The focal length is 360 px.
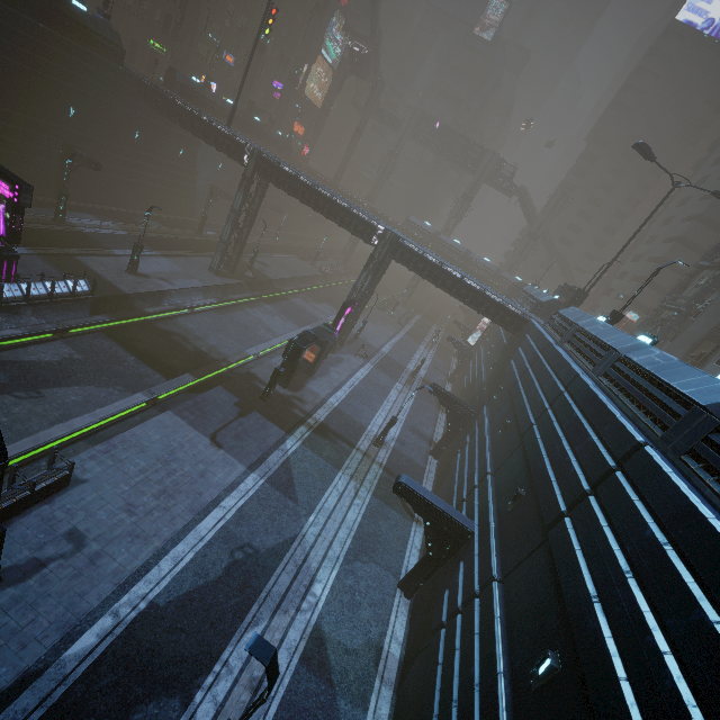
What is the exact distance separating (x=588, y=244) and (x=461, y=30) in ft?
166

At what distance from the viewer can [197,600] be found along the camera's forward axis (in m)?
12.1

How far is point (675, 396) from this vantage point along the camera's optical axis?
31.9 ft

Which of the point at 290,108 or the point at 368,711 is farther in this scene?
the point at 290,108

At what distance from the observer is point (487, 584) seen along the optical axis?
11.5 metres

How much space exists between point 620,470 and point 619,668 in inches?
182

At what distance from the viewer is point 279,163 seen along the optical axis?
98.1ft

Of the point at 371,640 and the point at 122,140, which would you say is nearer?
the point at 371,640

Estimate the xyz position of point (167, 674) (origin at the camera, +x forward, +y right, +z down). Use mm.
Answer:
(10211, -5472, 8919)

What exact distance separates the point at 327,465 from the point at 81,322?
54.1 feet

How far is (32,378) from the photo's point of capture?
673 inches

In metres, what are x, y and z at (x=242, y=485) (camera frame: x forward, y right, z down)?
(16.70, -5.45, 5.82)

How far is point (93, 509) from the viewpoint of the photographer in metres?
12.8

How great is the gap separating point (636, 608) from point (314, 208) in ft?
102

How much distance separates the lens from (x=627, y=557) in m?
7.69

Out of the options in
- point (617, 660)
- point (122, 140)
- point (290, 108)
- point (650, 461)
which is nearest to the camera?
point (617, 660)

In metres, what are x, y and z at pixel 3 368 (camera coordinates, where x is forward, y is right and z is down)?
(16.80, -16.61, 0.39)

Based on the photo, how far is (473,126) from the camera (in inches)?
3091

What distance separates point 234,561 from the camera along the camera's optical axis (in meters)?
13.7

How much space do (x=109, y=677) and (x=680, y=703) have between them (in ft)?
41.4

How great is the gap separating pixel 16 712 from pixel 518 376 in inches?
919

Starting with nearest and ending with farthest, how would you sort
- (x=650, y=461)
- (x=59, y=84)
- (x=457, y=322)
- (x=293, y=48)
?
(x=650, y=461) → (x=59, y=84) → (x=457, y=322) → (x=293, y=48)

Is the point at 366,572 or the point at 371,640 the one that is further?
the point at 366,572
